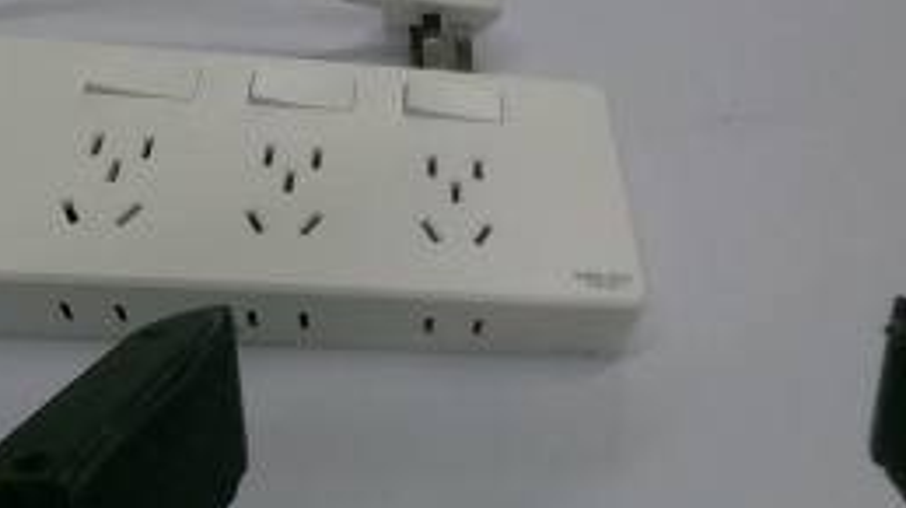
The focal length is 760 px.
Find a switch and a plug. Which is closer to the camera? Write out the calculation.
Switch: pixel (446, 99), depth ≈ 22.5 cm
Plug: pixel (439, 5), depth ≈ 24.9 cm
Compare the depths: 22.5 < 24.9
Answer: switch
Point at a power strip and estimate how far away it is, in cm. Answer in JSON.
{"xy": [22, 187], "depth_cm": 18.7}
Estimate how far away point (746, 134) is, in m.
0.277
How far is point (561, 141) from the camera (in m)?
0.224
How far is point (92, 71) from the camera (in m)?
0.212
